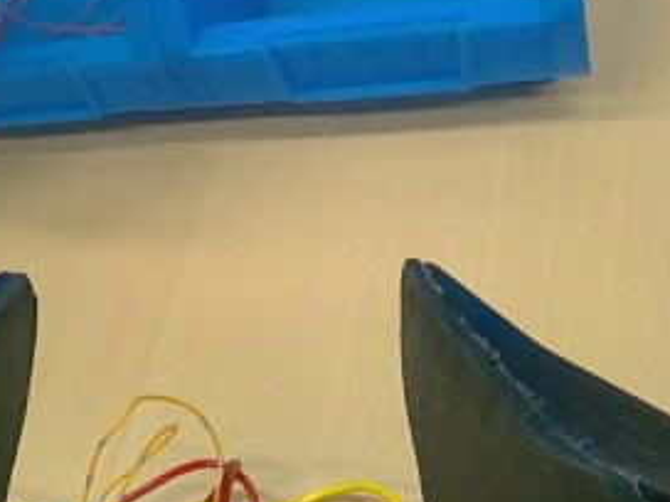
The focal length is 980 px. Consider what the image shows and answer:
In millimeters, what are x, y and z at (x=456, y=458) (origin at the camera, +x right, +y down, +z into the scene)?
(14, 23, 115)

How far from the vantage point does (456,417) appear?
0.11 meters

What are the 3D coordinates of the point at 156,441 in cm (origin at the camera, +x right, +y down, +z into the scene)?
(-6.2, 6.6, 34.0)

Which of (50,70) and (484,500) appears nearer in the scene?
(484,500)

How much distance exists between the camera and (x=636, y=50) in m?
0.37

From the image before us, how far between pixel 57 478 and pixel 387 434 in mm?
118

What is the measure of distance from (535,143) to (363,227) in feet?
0.23

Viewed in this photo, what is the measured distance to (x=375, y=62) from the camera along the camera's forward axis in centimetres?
35.2

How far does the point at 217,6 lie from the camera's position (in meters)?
0.38

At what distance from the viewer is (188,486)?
32.9 cm

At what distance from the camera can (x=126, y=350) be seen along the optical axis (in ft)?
1.19

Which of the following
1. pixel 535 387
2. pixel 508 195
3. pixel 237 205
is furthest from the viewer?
pixel 237 205

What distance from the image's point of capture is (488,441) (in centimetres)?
9.9

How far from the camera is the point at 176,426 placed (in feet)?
1.12

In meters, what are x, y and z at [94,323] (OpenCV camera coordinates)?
(-0.093, 0.028, 0.373)

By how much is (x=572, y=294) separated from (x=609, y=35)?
0.11 metres

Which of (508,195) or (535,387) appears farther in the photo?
(508,195)

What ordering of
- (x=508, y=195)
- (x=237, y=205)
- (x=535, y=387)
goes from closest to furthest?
(x=535, y=387), (x=508, y=195), (x=237, y=205)

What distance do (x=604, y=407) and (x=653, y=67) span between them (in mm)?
301

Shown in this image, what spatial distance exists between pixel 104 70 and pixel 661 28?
0.705ft

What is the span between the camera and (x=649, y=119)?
14.07 inches

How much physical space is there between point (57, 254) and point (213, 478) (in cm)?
12.4

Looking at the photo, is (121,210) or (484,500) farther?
(121,210)
